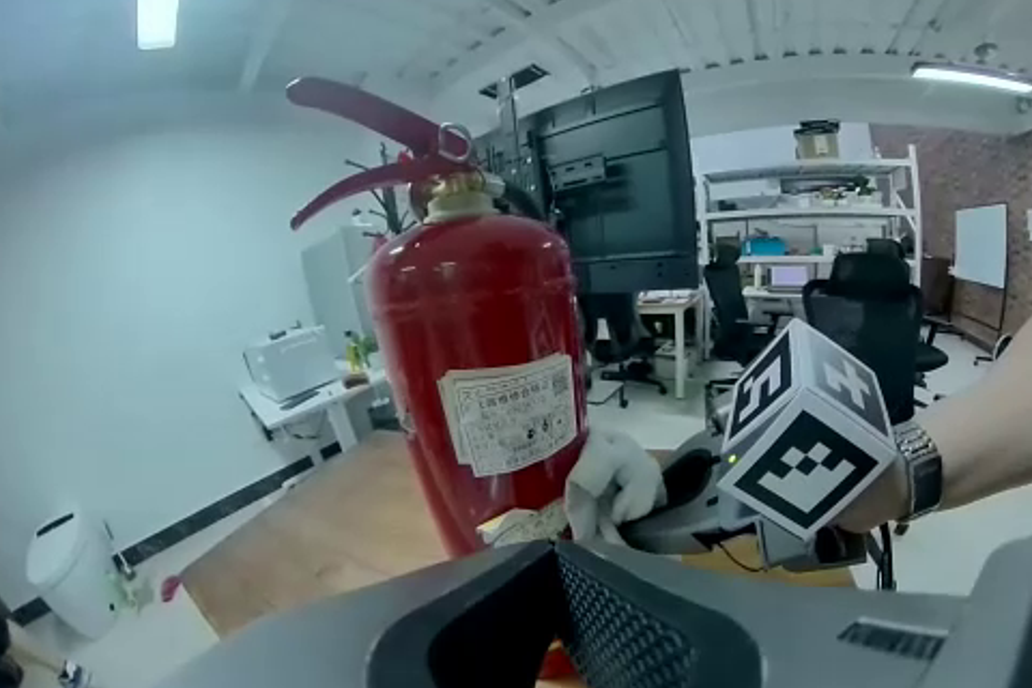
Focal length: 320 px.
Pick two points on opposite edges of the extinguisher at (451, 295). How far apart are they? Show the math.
Physical span ≈ 11.6 cm
Edge pixels: (374, 332), (564, 241)
Apparent span = √((564 - 374)² + (332 - 241)²) = 211 px
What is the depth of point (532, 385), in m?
0.17
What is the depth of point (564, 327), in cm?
17.9
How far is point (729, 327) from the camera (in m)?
2.10
